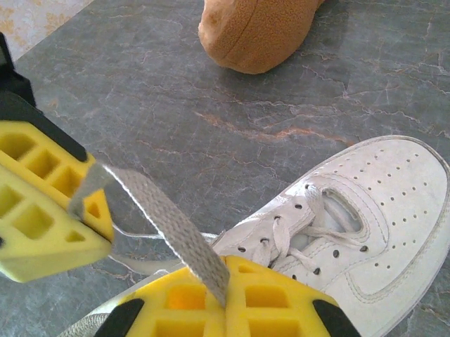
Q: Is it true that the brown teddy bear is closer to the camera than the shoe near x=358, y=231?
1: yes
2: no
A: 2
Q: If a conveyor moved the shoe sideways until it reached the gripper, would it carry the shoe right or left in the camera image?
1: right
2: left
A: 2
Q: If the image were rotated a full 360 degrees, which side would the shoe be on, right or left?
1: right
2: left
A: 1
